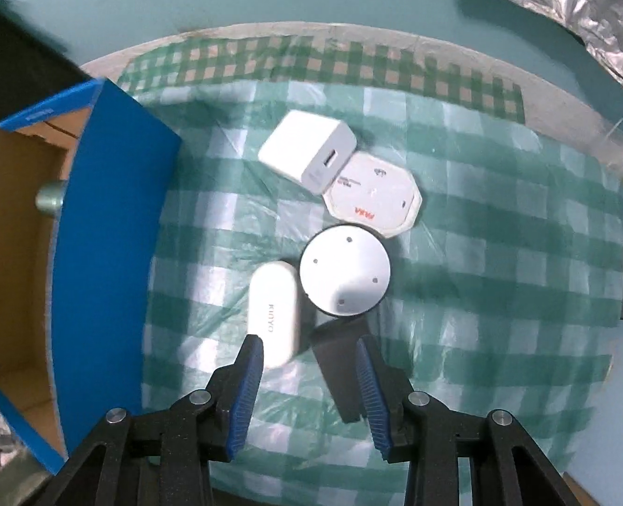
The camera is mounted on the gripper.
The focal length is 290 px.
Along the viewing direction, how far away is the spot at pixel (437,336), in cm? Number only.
19.7
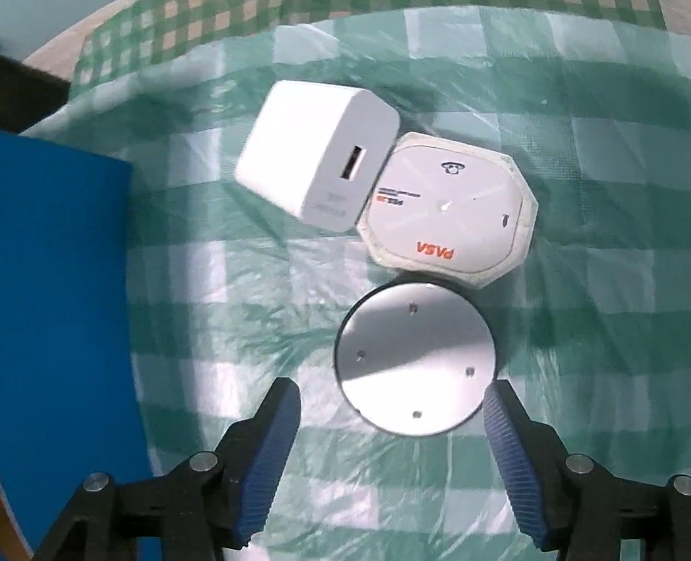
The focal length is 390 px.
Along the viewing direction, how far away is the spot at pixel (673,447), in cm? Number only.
12.9
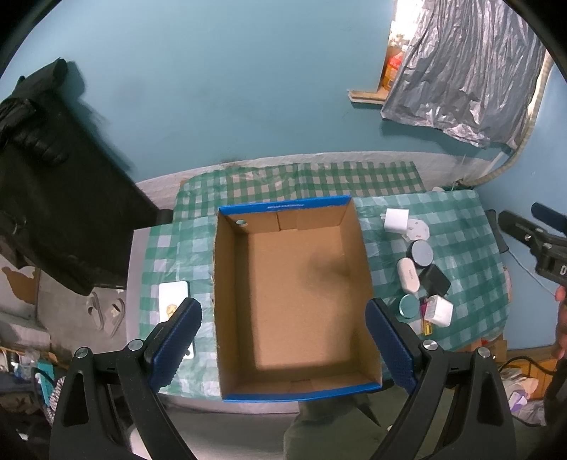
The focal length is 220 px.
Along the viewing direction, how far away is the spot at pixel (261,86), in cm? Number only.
57.0
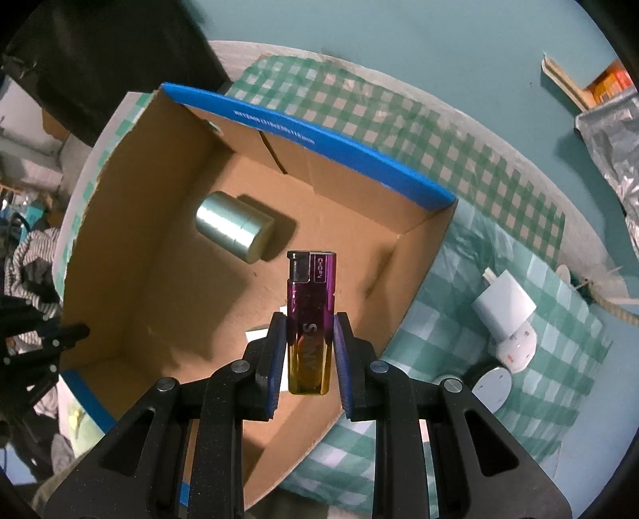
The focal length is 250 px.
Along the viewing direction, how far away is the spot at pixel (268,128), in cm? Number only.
13.7
